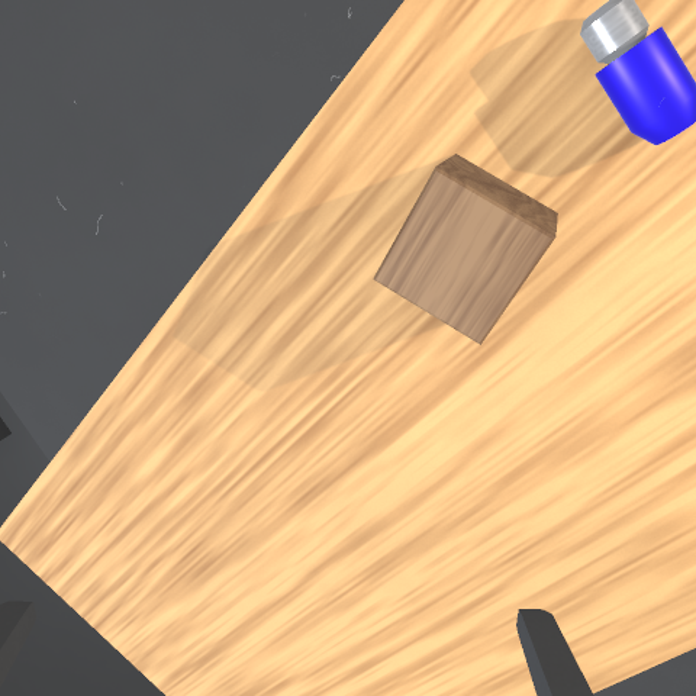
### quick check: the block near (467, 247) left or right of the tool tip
Right.

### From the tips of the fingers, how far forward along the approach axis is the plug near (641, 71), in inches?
Approximately 3.8 inches.

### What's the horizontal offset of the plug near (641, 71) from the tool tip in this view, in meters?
Right by 0.093 meters.

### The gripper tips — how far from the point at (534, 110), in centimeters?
Approximately 16.7 centimeters.

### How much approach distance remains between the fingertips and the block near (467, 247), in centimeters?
Approximately 9.3 centimeters.

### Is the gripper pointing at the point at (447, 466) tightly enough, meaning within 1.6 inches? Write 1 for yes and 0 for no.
0

